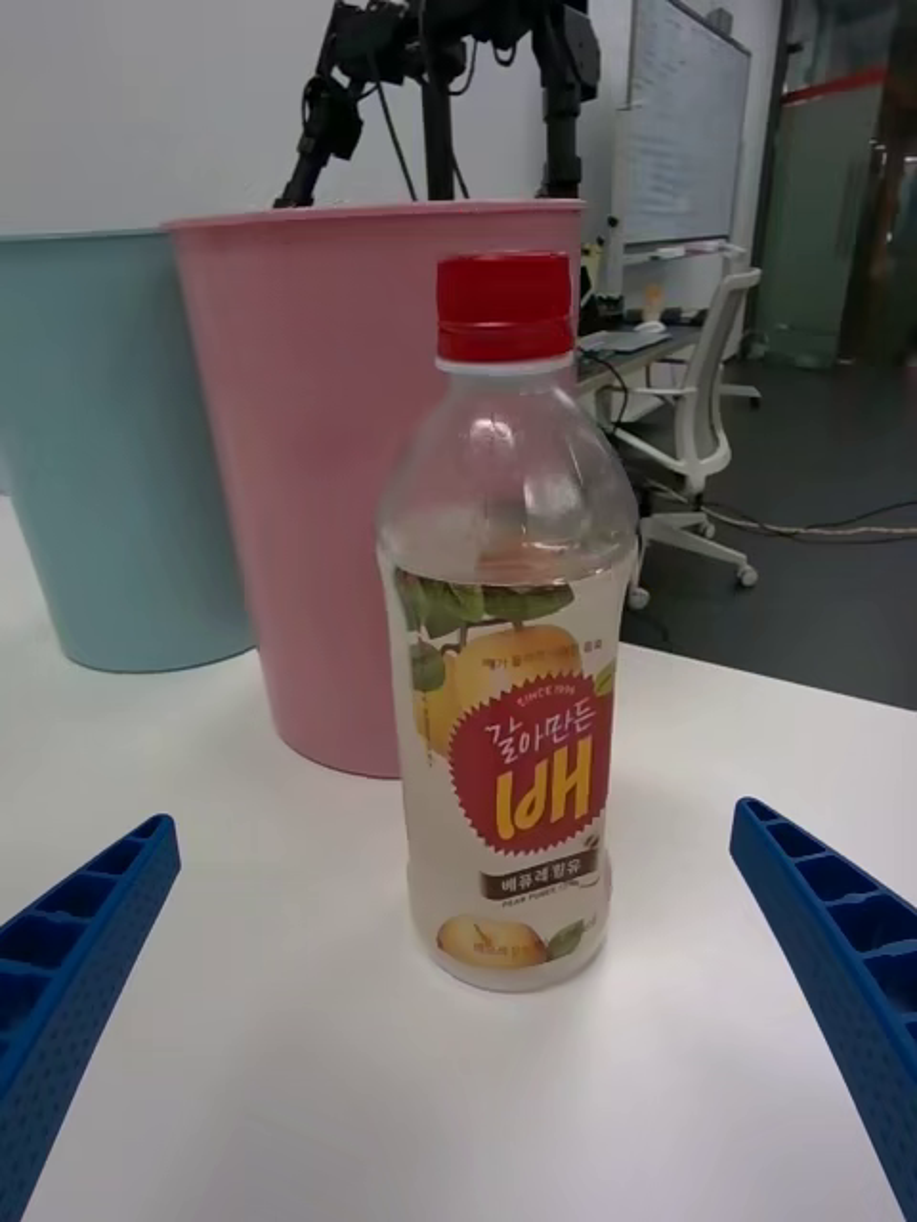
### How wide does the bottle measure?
about 5.9 cm

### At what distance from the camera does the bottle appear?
about 17.4 cm

